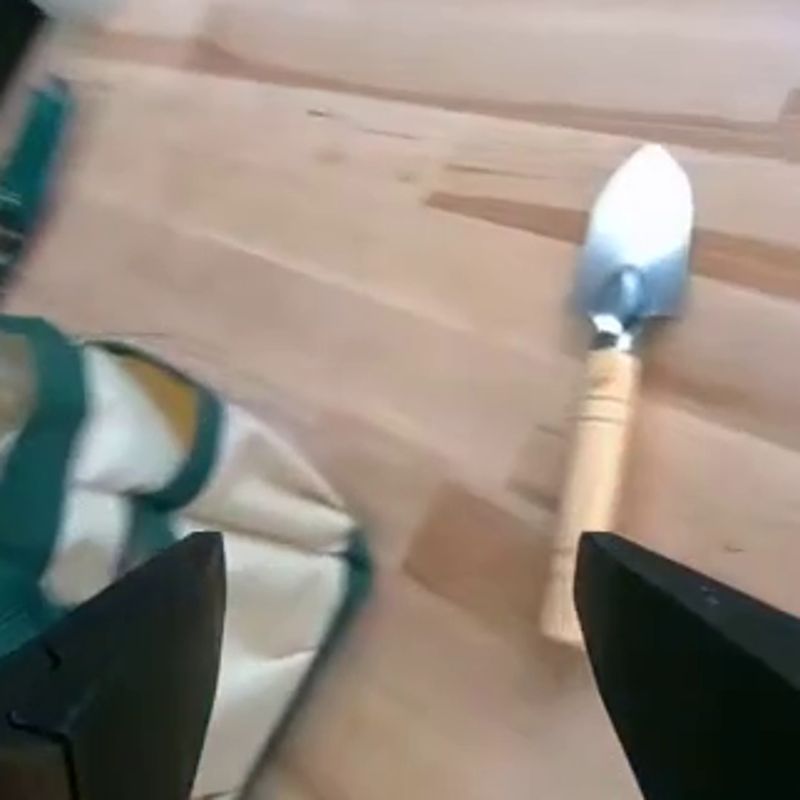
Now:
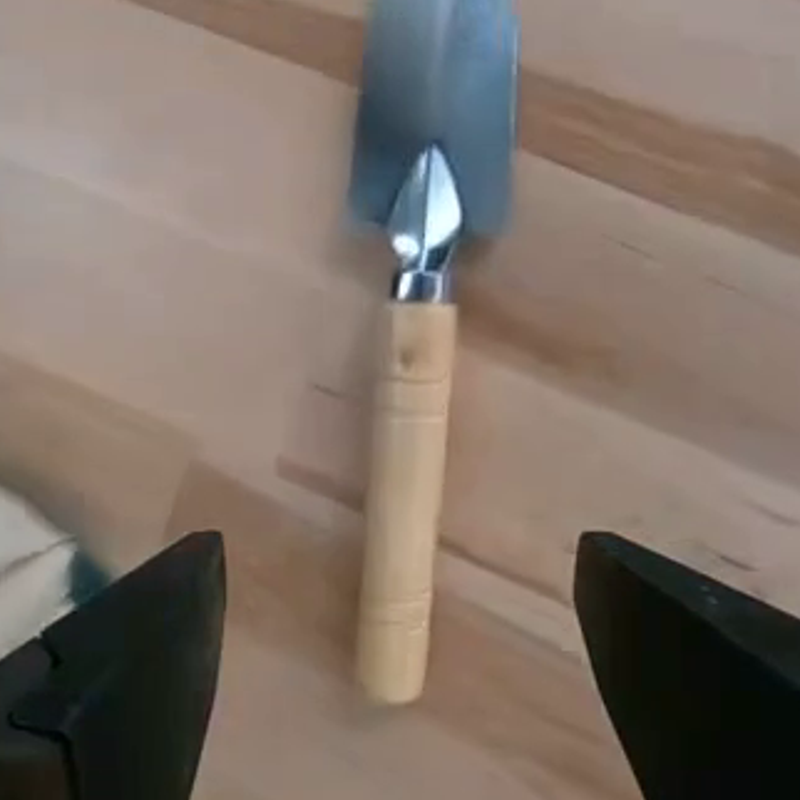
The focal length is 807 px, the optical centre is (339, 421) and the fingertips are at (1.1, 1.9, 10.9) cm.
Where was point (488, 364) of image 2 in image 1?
[665, 408]
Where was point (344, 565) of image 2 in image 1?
[543, 558]
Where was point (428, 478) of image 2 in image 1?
[604, 469]
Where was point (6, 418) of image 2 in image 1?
[332, 456]
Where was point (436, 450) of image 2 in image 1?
[613, 451]
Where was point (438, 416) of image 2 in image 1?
[616, 425]
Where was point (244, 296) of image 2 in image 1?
[499, 369]
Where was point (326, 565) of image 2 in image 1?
[532, 559]
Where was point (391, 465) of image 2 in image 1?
[576, 459]
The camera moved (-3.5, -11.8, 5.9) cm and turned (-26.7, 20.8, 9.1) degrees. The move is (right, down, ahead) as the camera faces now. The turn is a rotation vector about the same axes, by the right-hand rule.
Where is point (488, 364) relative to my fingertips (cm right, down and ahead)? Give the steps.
Same point in image 1: (665, 408)
Lens distortion: small
With the camera's turn undone = (665, 408) rotated by (26.7, -20.8, -9.1) degrees = (335, -20)
Shift in y = -20 − 364 = -384 px
Pixels from centre = -20 − 421 = -441 px
Depth = (focal length × move down − pixels from centre × move ahead) / shift = (807 × (-11.8) − (-441) × 5.9) / (-384) = (-9522.6 − (-2601.9)) / (-384) = -6920.7 / (-384) = 18.0 cm
Right of the camera = (x − centre x) × depth / focal length = (488 − 339) × 18.0 / 807 = 3.3 cm
Down from the camera = (y − centre y) × depth / focal length = (364 − 421) × 18.0 / 807 = -1.3 cm
From the fingertips = (right, down, depth) − fingertips = (3.3, -1.3, 18.0) − (1.1, 1.9, 10.9) = (2.2, -3.2, 7.1) cm
Between the fingers? no
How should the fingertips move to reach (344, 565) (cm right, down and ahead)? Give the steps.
Same point in image 1: (543, 558)
Lens distortion: small
With the camera's turn undone = (543, 558) rotated by (26.7, -20.8, -9.1) degrees = (231, 161)
Shift in y = 161 − 565 = -404 px
Pixels from centre = 161 − 421 = -260 px
Depth = (focal length × move down − pixels from centre × move ahead) / shift = (807 × (-11.8) − (-260) × 5.9) / (-404) = (-9522.6 − (-1534)) / (-404) = -7988.6 / (-404) = 19.8 cm
Right of the camera = (x − centre x) × depth / focal length = (344 − 339) × 19.8 / 807 = 0.1 cm
Down from the camera = (y − centre y) × depth / focal length = (565 − 421) × 19.8 / 807 = 3.5 cm
From the fingertips = (right, down, depth) − fingertips = (0.1, 3.5, 19.8) − (1.1, 1.9, 10.9) = (-1.0, 1.6, 8.9) cm
Between the fingers? no
